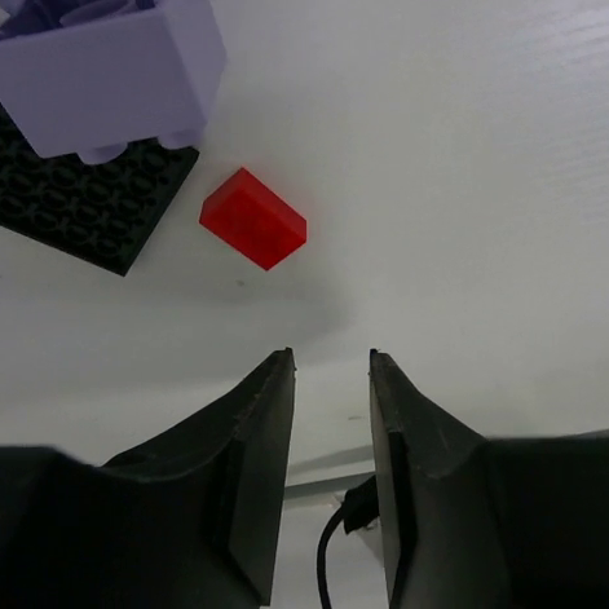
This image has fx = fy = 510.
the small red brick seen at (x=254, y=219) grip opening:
1.0 inches
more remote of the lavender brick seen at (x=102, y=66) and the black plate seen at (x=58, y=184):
the black plate
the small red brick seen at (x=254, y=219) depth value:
5.1 inches
